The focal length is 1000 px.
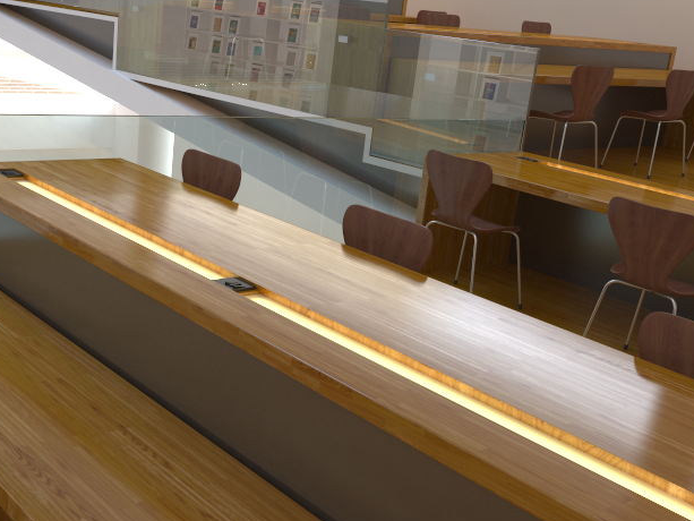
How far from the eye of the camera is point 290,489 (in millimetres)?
2182

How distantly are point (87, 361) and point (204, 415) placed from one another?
513 millimetres

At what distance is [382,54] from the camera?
243 inches

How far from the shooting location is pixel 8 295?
10.6ft

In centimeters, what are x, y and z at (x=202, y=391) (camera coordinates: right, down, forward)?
(-35, 32, 241)

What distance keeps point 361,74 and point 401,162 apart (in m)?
1.42

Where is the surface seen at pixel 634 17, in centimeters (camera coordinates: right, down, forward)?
(251, -213, 912)

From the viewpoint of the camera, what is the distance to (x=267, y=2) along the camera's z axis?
22.3 ft

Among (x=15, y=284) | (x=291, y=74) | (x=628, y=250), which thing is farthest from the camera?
(x=291, y=74)

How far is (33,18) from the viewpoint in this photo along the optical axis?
9.36 m

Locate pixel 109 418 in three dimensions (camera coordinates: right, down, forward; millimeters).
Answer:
(-584, 388, 2421)

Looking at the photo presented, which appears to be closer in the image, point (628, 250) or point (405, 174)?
point (628, 250)

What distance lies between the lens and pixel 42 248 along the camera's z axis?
3.01m

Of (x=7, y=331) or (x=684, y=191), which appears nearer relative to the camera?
(x=7, y=331)

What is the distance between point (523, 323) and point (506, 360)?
11.9 inches

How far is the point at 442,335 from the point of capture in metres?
2.36

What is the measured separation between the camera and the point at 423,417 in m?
1.89

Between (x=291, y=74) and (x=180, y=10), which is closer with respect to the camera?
(x=291, y=74)

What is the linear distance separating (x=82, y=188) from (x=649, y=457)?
7.36ft

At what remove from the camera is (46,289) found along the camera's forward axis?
3.01 metres

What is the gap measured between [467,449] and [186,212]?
5.69 feet

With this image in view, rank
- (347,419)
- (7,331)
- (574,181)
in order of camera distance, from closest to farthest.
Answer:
(347,419) → (7,331) → (574,181)

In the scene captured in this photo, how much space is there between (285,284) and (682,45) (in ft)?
23.4
